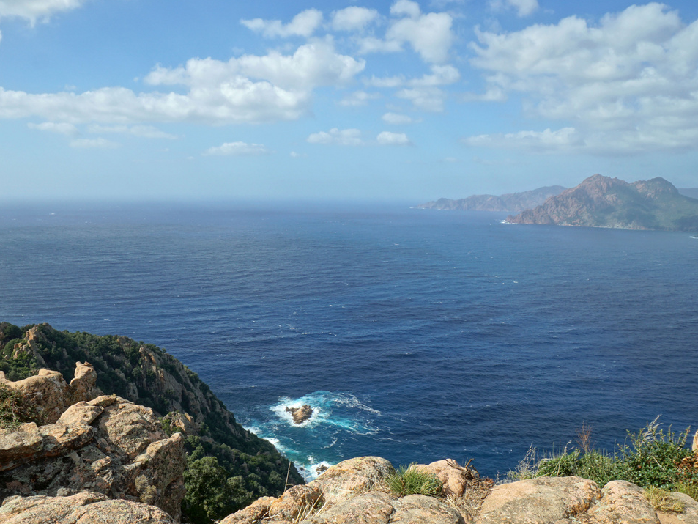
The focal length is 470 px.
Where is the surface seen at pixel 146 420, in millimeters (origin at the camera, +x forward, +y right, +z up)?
(18873, -8812, -6941)

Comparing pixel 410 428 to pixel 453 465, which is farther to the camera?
pixel 410 428

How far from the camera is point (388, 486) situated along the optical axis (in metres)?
14.0

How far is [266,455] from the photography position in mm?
56255

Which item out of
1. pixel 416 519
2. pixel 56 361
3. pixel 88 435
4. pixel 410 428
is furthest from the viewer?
pixel 410 428

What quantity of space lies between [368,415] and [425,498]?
6571cm

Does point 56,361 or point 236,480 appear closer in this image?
point 236,480

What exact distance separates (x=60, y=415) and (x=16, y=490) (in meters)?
6.01

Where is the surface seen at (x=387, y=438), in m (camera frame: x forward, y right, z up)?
(69.41, 5.05, -26.50)

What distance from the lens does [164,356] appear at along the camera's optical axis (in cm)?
6958

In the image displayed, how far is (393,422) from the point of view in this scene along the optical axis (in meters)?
74.1

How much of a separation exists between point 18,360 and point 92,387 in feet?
133

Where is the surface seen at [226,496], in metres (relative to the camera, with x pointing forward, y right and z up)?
(24.32, -6.84, -13.02)

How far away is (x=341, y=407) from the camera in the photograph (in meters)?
78.1

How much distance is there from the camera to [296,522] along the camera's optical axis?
39.2 feet

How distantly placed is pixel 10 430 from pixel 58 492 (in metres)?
3.04

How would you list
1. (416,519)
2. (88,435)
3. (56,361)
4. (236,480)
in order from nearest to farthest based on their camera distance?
(416,519)
(88,435)
(236,480)
(56,361)

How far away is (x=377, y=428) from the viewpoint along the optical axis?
7197 cm

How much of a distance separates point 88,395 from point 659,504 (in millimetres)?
23645

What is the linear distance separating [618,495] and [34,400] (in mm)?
21129

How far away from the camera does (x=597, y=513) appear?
41.3 feet

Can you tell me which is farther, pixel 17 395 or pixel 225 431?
pixel 225 431

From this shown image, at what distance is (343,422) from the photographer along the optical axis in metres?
73.1
